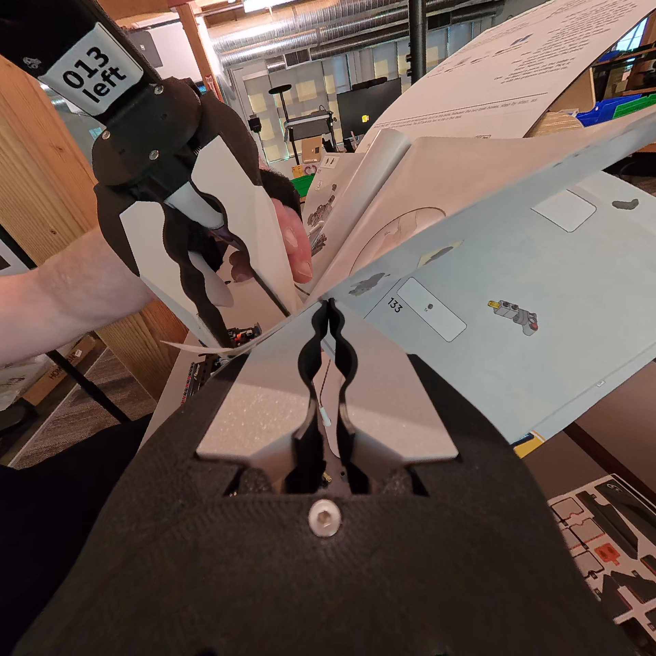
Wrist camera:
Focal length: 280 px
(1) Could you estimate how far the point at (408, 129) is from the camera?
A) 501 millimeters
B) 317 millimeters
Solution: B
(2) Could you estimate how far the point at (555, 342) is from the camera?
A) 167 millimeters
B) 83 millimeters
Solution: A
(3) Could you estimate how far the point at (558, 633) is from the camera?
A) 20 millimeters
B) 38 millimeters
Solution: B
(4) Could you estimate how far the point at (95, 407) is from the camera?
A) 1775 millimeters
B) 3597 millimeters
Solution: A
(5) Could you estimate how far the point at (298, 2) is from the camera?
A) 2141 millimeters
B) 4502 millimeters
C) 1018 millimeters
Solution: B
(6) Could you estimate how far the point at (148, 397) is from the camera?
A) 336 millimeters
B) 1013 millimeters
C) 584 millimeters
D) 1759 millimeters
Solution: D
